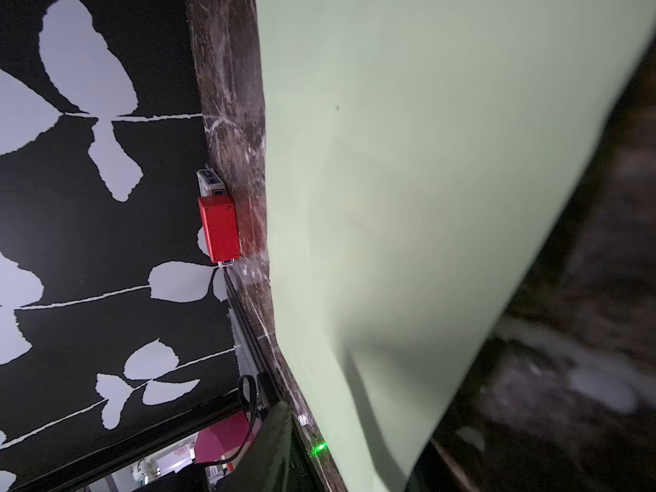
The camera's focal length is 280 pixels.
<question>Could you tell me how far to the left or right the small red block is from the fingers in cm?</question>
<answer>Should be 11.7 cm left.</answer>
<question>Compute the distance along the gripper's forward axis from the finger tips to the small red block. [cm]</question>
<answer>19.0 cm.</answer>
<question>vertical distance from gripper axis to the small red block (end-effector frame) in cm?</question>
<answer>Moving 0.5 cm up aligns it.</answer>
